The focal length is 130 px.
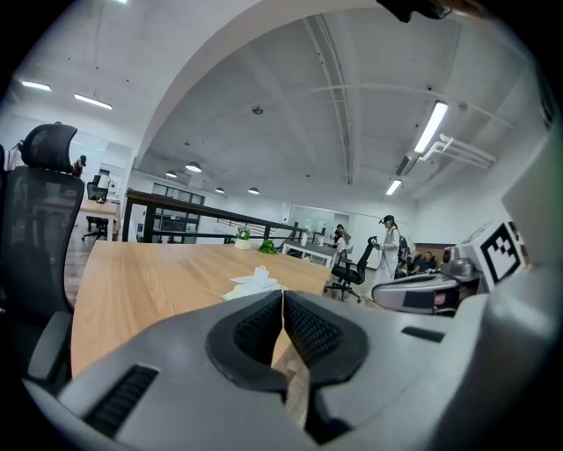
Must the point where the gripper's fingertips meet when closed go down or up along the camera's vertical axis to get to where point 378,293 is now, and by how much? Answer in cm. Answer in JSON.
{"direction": "down", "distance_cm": 3.1}

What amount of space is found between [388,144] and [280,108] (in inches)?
108.42

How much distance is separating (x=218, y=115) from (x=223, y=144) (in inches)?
54.24

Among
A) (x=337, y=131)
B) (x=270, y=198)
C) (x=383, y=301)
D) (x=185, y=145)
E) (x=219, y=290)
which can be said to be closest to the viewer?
(x=383, y=301)

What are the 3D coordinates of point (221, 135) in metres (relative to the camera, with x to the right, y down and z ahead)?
(-1.883, -2.873, 3.589)

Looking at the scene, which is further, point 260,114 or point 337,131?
point 337,131

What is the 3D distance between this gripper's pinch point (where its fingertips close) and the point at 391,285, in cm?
12.6

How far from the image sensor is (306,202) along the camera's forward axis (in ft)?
18.855

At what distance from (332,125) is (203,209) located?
11.007 feet

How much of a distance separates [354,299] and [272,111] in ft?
14.991

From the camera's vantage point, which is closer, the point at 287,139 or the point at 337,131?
the point at 337,131

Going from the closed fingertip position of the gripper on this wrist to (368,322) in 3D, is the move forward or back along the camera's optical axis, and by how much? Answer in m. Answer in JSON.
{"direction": "back", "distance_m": 0.060}

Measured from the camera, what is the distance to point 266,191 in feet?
20.498

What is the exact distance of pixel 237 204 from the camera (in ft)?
21.579

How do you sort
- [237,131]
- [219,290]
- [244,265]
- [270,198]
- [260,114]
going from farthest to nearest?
1. [270,198]
2. [237,131]
3. [260,114]
4. [244,265]
5. [219,290]

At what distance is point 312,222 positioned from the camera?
580.3 cm

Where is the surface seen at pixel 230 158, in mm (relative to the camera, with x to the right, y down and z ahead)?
(-2081, -2742, 5019)

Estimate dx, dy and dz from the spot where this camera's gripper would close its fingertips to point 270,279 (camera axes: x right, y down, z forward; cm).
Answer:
(-3.7, 11.5, 27.9)

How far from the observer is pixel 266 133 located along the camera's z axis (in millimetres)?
3408

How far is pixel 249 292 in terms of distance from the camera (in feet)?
1.030

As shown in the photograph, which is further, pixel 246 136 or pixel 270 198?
pixel 270 198

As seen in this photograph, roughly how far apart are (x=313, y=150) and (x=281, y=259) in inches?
157.01

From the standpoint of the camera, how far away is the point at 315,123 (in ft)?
8.955

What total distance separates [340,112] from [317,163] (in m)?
2.461

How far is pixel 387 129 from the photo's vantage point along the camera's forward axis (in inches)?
81.86

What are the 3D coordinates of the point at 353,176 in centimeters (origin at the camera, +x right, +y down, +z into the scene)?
(273.7, -180.9, 446.5)

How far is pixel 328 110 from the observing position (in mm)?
2228
